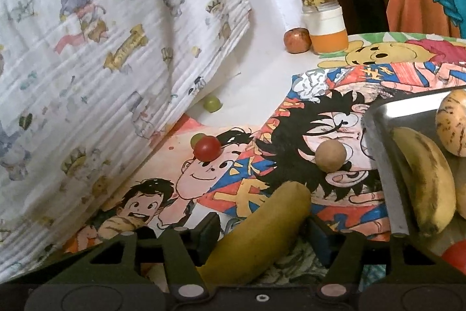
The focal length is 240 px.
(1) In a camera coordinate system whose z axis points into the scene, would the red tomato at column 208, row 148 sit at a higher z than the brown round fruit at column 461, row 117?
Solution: Yes.
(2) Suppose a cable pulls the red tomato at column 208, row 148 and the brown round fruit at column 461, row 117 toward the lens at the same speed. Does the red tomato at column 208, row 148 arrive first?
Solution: No.
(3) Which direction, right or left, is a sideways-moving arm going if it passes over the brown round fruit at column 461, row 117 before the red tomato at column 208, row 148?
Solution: Left.
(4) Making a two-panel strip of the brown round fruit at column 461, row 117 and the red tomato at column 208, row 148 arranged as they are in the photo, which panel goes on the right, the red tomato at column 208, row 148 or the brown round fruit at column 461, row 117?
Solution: The brown round fruit.
